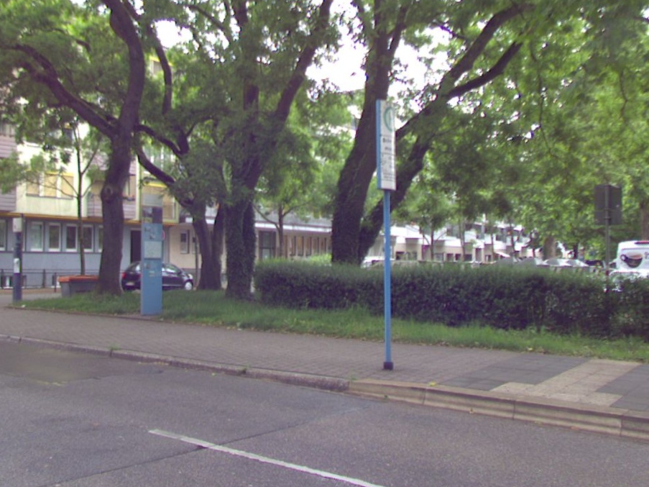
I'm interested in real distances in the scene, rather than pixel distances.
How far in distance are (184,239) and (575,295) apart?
46784mm

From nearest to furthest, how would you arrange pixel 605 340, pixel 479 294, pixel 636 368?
pixel 636 368
pixel 605 340
pixel 479 294

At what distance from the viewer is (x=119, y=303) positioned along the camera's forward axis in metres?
18.3

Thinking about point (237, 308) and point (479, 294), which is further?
point (237, 308)

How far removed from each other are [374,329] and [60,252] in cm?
3401

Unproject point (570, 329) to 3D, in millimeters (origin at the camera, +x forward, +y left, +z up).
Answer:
(13931, -4438, -1530)

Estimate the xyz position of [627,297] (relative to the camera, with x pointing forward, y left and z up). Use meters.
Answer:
(13.82, -5.38, -0.94)

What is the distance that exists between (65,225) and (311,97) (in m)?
24.5

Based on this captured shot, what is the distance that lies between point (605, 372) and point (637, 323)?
461cm

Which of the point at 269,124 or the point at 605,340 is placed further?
the point at 269,124

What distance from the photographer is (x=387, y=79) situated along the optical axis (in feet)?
66.4

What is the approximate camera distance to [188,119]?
22.3 m

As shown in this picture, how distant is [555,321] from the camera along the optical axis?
14187 millimetres

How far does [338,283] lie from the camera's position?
643 inches

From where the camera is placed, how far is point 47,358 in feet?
35.5

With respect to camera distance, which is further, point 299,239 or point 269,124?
point 299,239

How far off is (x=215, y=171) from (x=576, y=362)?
9.42 m

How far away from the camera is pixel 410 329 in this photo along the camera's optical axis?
1293cm

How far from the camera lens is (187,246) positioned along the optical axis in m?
52.5

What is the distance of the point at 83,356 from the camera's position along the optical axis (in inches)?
450

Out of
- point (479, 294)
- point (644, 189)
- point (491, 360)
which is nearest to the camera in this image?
point (491, 360)

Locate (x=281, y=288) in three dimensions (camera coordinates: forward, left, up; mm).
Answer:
(17287, 1062, -1057)

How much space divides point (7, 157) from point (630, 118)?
29.9 metres
